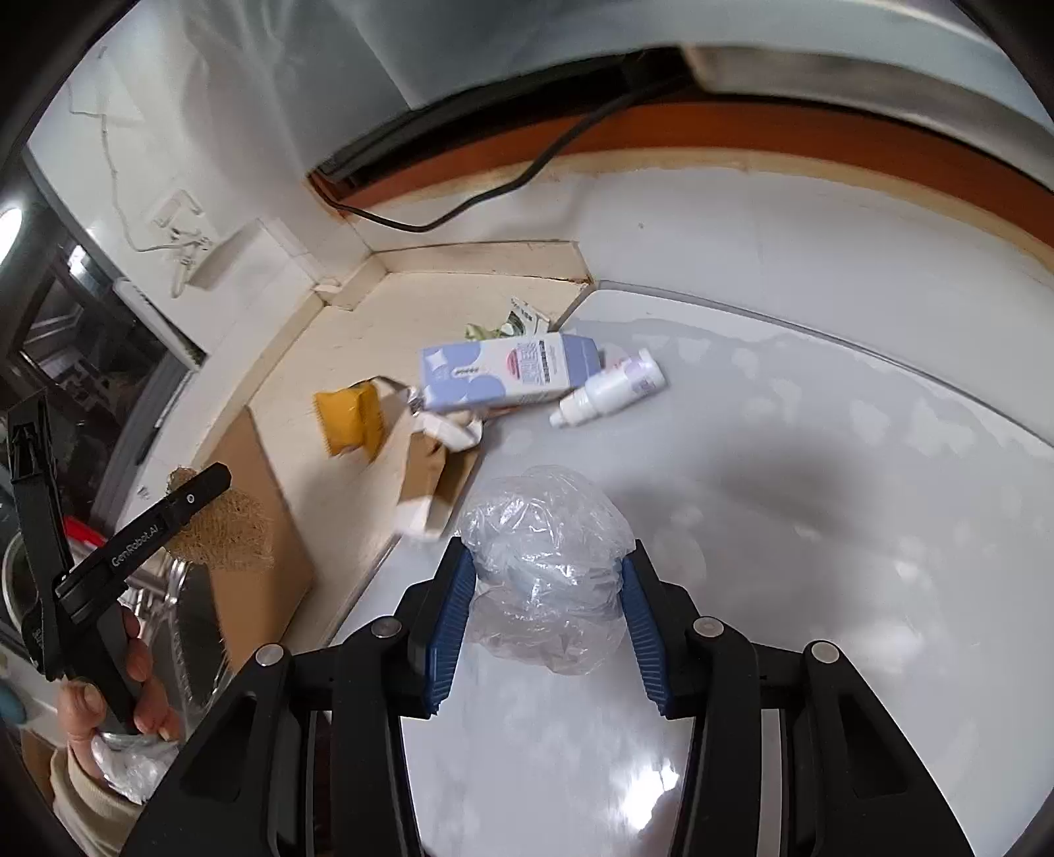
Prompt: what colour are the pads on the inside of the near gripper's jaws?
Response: The jaw pads are blue.

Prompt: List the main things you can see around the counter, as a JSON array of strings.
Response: ["clear plastic bag", "white bottle", "purple and white box", "yellow wrapper", "torn cardboard carton", "brown scouring pad", "black cable", "black grippers", "hand"]

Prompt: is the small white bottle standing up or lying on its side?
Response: lying on its side

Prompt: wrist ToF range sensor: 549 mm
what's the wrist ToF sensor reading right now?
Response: 549 mm

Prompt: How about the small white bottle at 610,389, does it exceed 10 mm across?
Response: Yes.

